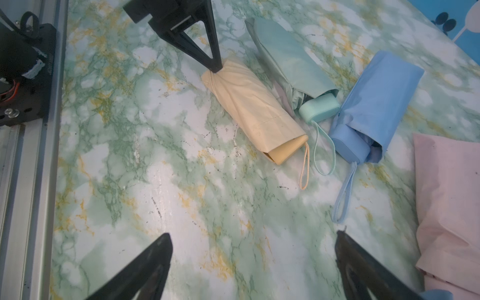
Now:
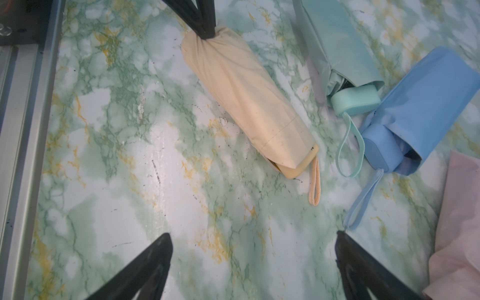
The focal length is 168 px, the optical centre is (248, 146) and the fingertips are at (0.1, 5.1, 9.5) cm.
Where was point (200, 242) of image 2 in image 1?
[205, 264]
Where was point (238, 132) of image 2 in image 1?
[225, 156]
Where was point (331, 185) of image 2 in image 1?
[314, 186]
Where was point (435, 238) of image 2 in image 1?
[417, 214]
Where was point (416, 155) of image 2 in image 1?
[378, 144]
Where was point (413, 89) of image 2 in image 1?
[365, 89]
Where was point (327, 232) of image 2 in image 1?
[319, 229]
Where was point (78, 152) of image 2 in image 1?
[84, 205]
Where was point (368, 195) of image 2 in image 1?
[348, 187]
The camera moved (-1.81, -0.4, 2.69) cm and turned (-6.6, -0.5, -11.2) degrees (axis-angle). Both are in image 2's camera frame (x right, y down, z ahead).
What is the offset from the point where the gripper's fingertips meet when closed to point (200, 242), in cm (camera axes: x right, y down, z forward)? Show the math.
Match in image 1: (205, 264)
Lens distortion: small, but non-square pixels can throw off triangulation
Depth ≈ 17.6 cm
Right of the camera ≈ -5.1 cm
Down from the camera ≈ 9.4 cm
Offset = (right, down, depth) - fingertips = (-5.1, 9.4, 17.6) - (0.1, 5.1, 9.5) = (-5.2, 4.3, 8.1) cm
Between the fingers? no
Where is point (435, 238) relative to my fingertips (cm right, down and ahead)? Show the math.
Match in image 1: (417, 214)
Lens distortion: small
Corrected for the turn = (417, 214) rotated by (6.6, 0.5, 11.2) degrees = (398, 223)
Shift in x = 398 - 435 = -37 px
Pixels from centre = 398 - 248 = 150 px
Depth = (focal length · move right - pixels from centre · move ahead) / shift = (168 · (-1.81) - 150 · 2.69) / (-37) = (-304.08 - 403.5) / (-37) = -707.58 / (-37) = 19.1 cm
Right of the camera ≈ 21.3 cm
Down from the camera ≈ 9.9 cm
Offset = (right, down, depth) - fingertips = (21.3, 9.9, 19.1) - (0.1, 5.1, 9.5) = (21.2, 4.8, 9.6) cm
Between the fingers? no
